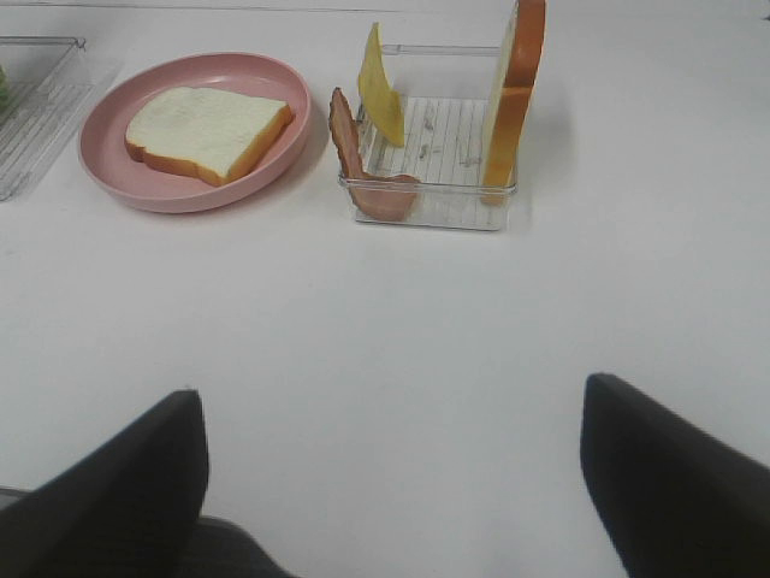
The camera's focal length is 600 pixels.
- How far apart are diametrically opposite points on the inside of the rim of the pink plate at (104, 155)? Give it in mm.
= 197
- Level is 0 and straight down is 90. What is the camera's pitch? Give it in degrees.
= 53
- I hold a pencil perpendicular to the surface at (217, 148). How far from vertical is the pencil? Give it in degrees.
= 3
